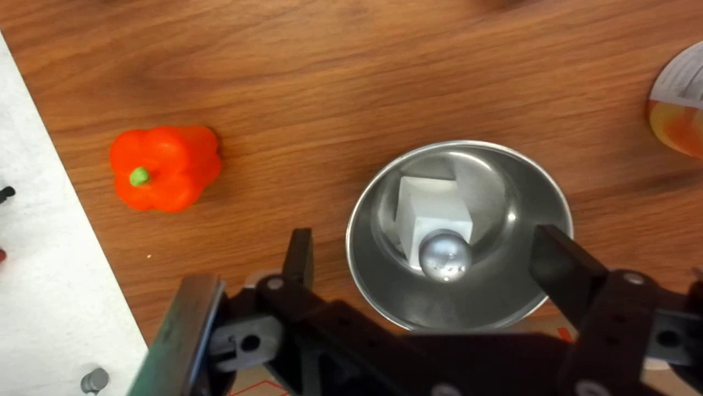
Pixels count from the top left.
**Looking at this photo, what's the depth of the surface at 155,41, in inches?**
9.5 in

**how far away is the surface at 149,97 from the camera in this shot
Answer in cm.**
25.3 cm

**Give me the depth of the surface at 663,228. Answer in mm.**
262 mm

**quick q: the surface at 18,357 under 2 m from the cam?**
yes

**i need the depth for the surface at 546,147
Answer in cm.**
24.9 cm

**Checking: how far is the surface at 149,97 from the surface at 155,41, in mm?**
34 mm

